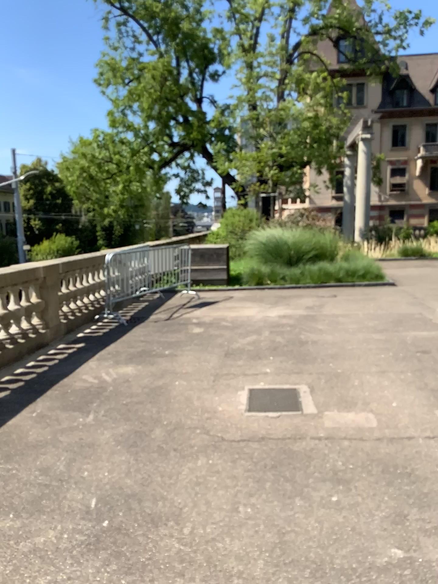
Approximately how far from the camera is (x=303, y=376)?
4.42 m

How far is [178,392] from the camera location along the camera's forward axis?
425 centimetres

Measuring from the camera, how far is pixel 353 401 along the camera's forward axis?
3.76 metres

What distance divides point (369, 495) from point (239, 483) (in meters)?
0.71

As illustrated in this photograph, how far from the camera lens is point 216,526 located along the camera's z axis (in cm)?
236

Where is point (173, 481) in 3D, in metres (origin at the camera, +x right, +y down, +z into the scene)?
(-0.26, 1.15, 2.80)

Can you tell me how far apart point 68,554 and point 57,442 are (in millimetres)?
1267

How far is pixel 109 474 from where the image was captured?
9.58ft

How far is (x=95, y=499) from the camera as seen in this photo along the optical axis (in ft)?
8.73

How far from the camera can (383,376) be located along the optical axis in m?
4.23

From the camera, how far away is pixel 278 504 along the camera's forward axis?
2.52 meters

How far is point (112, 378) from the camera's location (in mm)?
4742

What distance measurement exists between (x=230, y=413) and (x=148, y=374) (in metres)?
1.34

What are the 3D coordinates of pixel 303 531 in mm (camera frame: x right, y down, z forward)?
(408, 1176, 2285)

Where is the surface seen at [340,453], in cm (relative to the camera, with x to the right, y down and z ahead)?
(76, 106, 300)

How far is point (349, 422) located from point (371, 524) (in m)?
1.15
